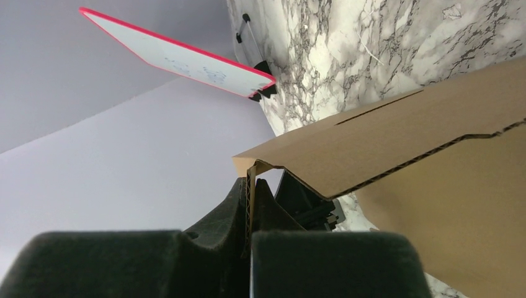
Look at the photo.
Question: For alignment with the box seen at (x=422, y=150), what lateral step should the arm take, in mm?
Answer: I'd say 55 mm to the right.

